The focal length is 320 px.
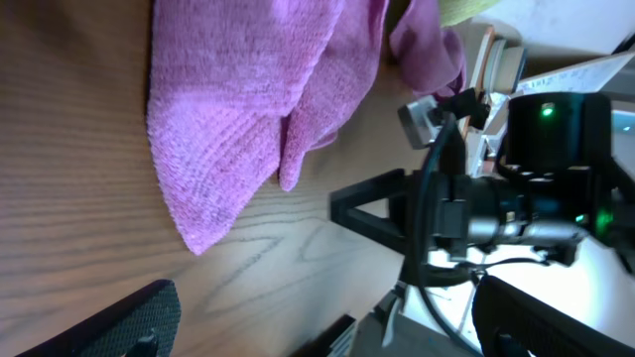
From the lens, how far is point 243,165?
23.7 centimetres

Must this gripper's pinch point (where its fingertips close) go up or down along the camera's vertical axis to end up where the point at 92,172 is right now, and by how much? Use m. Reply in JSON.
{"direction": "up", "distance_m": 0.037}

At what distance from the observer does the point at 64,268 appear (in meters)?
0.158

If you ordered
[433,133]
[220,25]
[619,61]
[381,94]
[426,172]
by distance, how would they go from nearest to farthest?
[220,25], [426,172], [433,133], [381,94], [619,61]

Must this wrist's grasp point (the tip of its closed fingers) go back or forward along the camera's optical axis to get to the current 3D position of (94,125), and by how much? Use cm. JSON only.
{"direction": "forward", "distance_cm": 5.6}

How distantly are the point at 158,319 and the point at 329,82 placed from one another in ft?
0.695

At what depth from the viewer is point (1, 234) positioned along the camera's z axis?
0.134m

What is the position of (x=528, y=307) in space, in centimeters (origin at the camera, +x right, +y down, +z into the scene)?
(4.5, 2.8, 6.8)

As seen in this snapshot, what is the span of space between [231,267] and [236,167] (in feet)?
0.304

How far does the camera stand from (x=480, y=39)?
3.483 feet

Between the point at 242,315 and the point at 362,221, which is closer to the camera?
the point at 362,221

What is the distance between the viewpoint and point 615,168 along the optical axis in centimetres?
22.9

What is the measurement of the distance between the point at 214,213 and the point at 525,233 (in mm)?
234

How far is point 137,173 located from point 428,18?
320 millimetres

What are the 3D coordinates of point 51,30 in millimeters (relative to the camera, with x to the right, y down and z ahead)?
(-108, -60, 128)

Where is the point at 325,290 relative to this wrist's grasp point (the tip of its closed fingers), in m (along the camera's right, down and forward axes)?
(0.010, 0.128, 0.376)

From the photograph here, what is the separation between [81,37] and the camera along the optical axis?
0.137 metres

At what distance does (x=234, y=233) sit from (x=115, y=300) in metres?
0.094

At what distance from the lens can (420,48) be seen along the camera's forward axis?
37.0 centimetres

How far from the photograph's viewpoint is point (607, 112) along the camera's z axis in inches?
9.19

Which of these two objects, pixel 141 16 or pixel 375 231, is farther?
pixel 375 231

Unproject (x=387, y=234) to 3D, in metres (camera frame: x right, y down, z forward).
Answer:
(0.049, 0.040, 0.236)

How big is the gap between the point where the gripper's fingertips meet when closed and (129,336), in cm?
4.9

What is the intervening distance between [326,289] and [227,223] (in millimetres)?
276

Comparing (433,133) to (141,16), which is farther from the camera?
(433,133)

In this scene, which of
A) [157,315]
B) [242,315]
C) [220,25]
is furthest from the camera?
[242,315]

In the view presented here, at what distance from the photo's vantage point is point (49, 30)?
0.417 feet
